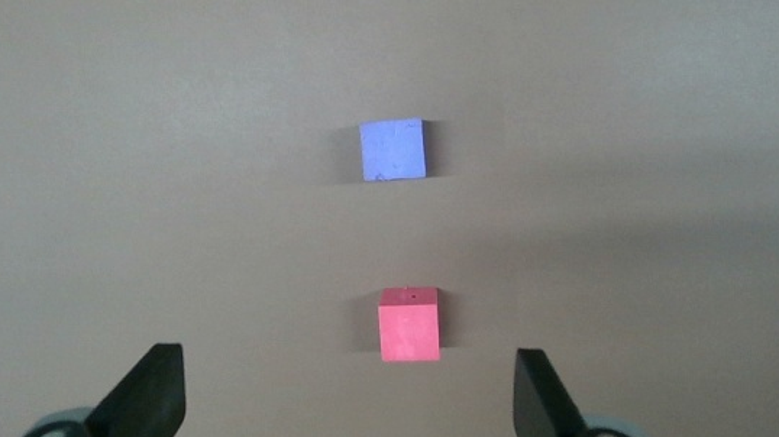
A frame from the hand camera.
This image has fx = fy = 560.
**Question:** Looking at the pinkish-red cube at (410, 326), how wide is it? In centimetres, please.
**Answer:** 6.2 centimetres

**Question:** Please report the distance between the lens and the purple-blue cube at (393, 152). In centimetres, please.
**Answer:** 56.0 centimetres

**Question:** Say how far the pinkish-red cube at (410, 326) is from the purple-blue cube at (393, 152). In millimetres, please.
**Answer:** 179 millimetres

